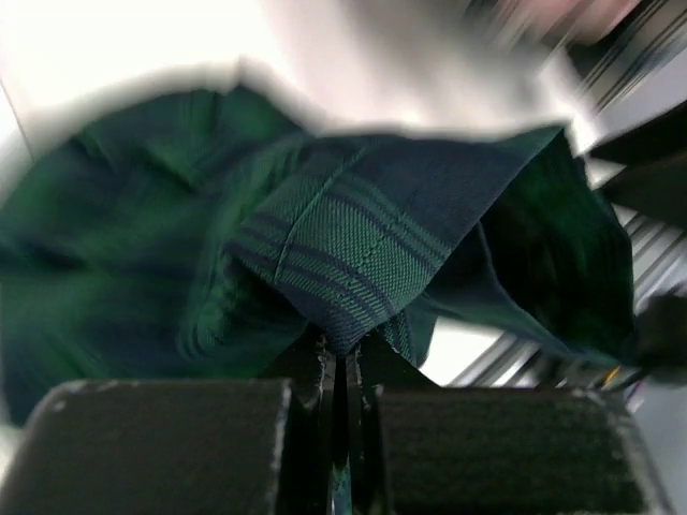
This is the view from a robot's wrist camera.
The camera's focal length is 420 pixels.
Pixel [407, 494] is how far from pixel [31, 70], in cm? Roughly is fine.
Approximately 38 cm.
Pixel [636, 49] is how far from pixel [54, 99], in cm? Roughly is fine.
Approximately 51 cm.
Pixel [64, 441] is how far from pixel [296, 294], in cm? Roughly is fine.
Approximately 8 cm.
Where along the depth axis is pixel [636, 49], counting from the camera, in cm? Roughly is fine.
Approximately 40 cm.
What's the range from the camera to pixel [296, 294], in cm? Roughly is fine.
Approximately 11 cm.
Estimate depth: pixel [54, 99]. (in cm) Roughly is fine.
Approximately 29 cm.
